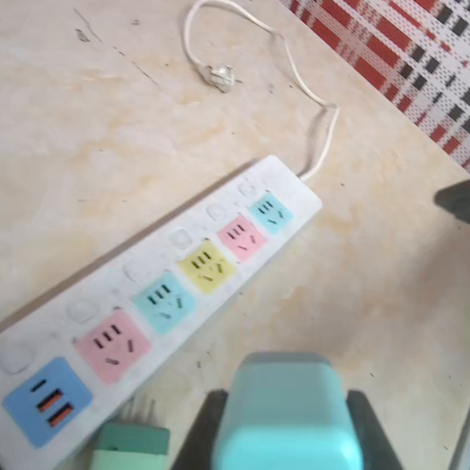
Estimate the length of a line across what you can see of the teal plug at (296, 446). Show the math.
Actual size ~ 2.5 cm
Edges: (214, 446), (360, 446)
Size in the image = 360 - 214 = 146 px
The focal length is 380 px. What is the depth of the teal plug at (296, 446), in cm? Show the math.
Depth = focal length * actual size / size in the image = 380 * 2.5 / 146 = 6.5 cm
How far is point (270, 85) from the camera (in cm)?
52.5
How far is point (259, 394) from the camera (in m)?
0.08
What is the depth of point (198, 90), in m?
0.46
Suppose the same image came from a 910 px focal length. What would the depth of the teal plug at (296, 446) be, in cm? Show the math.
Depth = focal length * actual size / size in the image = 910 * 2.5 / 146 = 15.6 cm
